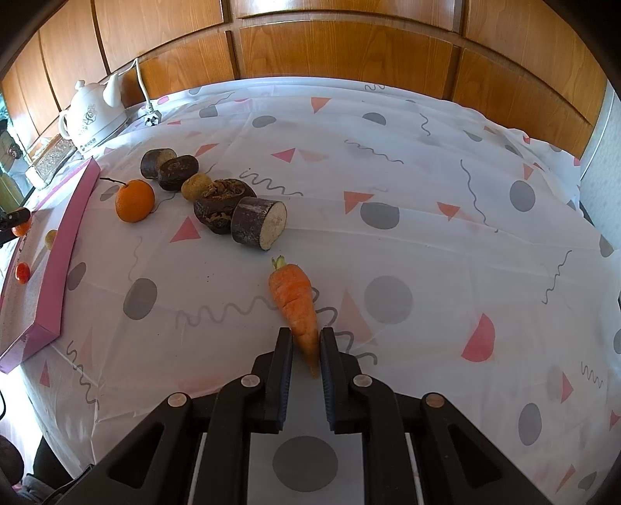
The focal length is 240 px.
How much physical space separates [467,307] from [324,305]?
94 mm

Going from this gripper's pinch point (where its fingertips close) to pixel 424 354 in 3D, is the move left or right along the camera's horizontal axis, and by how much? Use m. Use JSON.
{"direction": "right", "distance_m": 0.065}

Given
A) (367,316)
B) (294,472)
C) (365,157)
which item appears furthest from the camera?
(365,157)

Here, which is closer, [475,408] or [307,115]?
[475,408]

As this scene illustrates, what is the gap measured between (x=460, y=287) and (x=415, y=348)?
56 millimetres

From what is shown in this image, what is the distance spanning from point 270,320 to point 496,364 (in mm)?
144

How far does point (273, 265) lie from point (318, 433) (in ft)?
0.32

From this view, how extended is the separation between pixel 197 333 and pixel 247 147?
0.20 meters

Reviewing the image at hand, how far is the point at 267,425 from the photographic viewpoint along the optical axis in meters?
0.06

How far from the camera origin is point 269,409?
0.220ft

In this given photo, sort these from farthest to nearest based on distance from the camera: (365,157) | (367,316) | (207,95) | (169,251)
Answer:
(207,95) → (365,157) → (169,251) → (367,316)

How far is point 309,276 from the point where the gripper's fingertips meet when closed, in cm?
3.7

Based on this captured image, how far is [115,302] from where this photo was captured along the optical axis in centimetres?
13.4

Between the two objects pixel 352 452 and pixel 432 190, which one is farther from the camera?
pixel 432 190

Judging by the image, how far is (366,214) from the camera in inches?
6.70

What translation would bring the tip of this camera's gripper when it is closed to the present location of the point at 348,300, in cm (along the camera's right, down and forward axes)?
(2.4, -1.9, 0.6)

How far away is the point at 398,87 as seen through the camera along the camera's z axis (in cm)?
29.1

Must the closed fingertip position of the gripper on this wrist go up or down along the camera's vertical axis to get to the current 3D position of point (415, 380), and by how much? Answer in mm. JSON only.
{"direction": "down", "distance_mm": 21}

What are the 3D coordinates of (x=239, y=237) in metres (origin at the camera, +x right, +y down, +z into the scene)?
(-0.041, -0.021, 0.144)

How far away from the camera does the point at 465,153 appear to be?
208mm

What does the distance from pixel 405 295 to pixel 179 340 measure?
13.7 cm

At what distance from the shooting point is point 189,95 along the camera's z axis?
336 millimetres

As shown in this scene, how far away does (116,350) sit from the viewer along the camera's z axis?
0.375 ft

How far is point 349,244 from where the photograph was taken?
0.16 metres

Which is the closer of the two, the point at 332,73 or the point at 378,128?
the point at 378,128

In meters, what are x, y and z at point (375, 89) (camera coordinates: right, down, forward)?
(0.113, -0.294, 0.292)

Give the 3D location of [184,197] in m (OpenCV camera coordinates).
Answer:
(-0.110, -0.066, 0.189)
